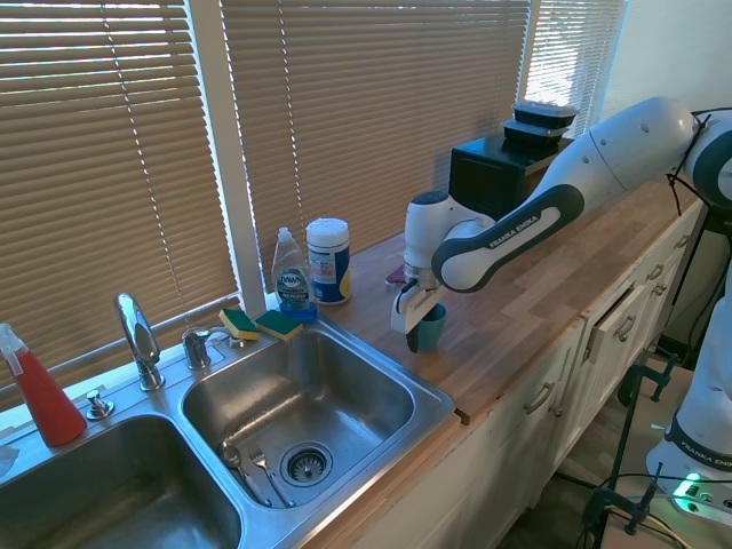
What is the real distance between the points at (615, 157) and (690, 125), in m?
0.095
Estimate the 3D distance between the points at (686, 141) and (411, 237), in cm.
43.5
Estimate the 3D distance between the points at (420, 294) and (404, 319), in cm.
6.0
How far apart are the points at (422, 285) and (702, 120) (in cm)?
49.8
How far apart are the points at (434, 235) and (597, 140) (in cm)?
29.9
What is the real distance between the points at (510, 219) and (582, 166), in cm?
12.4
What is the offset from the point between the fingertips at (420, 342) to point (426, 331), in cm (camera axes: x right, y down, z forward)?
1.5, -2.4, 1.4
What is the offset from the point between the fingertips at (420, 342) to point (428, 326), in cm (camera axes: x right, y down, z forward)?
1.8, -3.5, 0.4
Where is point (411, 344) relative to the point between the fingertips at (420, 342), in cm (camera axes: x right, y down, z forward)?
-2.4, -0.1, -3.8
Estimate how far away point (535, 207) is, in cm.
68.5
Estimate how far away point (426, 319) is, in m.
1.027
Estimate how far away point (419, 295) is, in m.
0.898
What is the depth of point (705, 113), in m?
0.661
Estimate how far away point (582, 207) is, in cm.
68.0
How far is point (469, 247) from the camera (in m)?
0.738
